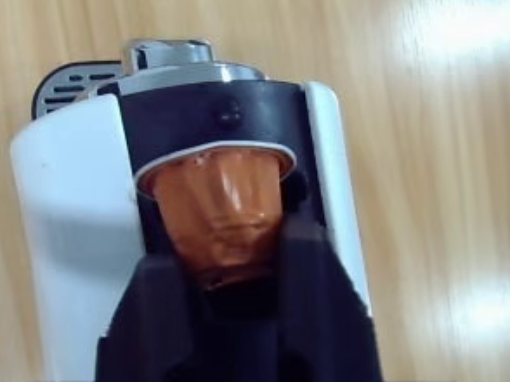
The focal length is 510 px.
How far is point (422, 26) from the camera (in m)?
0.411
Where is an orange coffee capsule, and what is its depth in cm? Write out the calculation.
Location: (219, 219)
Edge pixels: (209, 150), (253, 278)
Span in the image = sqrt((253 - 209)^2 + (278 - 150)^2) = 135 px
Physical span ≈ 3.0 cm
Distance from the camera = focal length * physical span / span in the image = 510 * 3.0 / 135 = 11.3 cm
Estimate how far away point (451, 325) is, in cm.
42.3
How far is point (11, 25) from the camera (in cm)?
30.8
